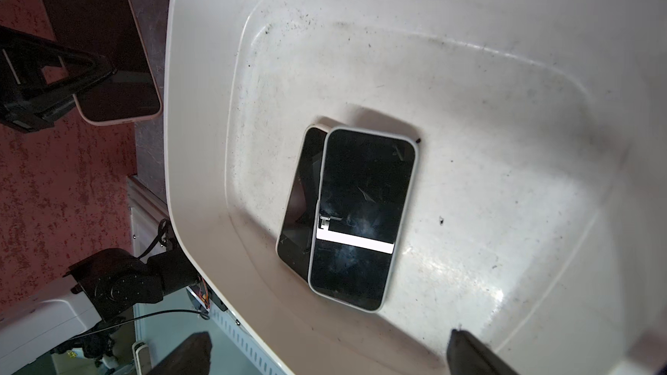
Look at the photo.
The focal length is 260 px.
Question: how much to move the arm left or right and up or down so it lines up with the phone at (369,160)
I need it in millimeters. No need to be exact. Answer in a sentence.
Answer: Adjust 33 mm right and 25 mm up.

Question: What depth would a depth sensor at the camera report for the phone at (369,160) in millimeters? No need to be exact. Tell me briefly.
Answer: 203 mm or so.

